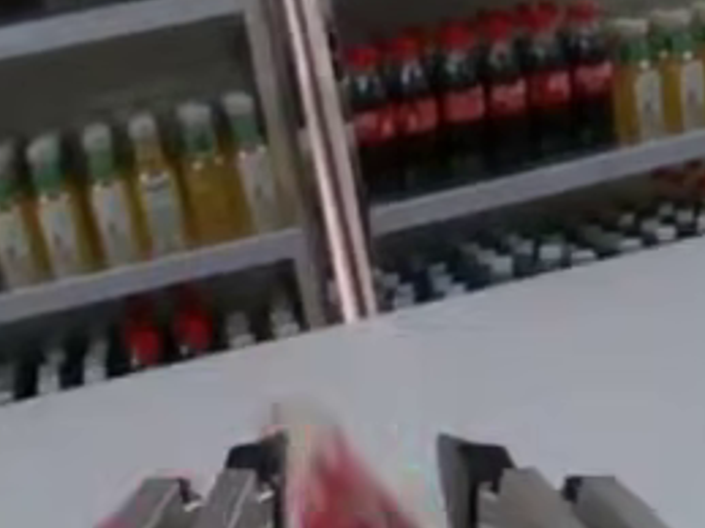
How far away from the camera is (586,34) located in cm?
138.0

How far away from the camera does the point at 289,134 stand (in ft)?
4.149

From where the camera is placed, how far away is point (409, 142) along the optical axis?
53.07 inches

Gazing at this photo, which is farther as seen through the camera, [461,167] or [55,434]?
[461,167]

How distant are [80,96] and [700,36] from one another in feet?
3.374

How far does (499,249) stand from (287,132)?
0.456 meters

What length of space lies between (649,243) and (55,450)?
3.931 feet

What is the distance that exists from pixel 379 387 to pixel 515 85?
964 mm

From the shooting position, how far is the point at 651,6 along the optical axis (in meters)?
1.569

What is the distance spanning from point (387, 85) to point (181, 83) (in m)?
0.430

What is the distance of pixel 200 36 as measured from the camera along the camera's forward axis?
5.087 ft

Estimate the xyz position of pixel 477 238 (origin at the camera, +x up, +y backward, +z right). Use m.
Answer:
(0.046, -1.592, 0.217)

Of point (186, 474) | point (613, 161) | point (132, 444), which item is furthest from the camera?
point (613, 161)

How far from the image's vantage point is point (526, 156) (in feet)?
4.589

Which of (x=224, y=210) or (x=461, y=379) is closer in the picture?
(x=461, y=379)

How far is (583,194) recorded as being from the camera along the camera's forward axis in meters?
1.647

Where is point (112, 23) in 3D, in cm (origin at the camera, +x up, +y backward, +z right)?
(33.0, -120.7, -32.9)

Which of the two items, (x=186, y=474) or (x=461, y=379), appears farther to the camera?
(x=461, y=379)

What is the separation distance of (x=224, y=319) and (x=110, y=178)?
317 mm

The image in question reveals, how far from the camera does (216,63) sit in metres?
1.569

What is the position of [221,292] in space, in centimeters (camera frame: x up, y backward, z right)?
(-4.7, -149.2, -22.0)

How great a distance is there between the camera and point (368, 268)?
1.251 m

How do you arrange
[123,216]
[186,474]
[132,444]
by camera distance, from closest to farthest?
[186,474], [132,444], [123,216]
